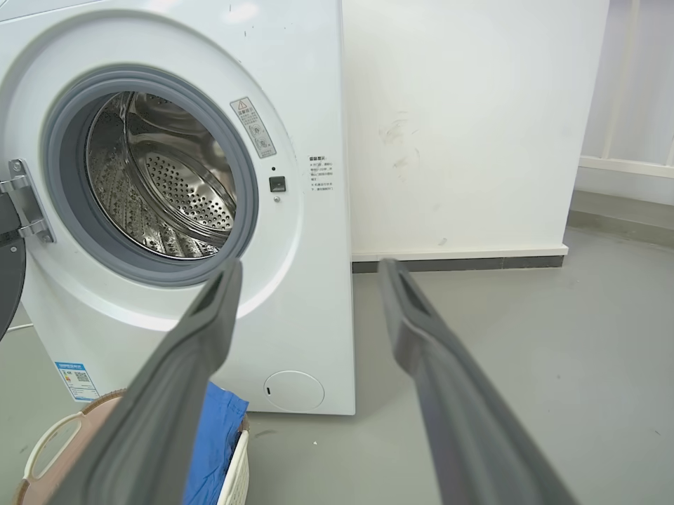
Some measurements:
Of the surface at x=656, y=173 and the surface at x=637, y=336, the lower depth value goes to the surface at x=637, y=336.
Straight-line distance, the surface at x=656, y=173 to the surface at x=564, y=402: 1145 mm.
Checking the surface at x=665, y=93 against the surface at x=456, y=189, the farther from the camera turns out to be the surface at x=665, y=93.
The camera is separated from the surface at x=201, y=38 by 397 mm.
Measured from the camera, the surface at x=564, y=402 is 716 mm away.
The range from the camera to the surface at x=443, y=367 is 75 mm.
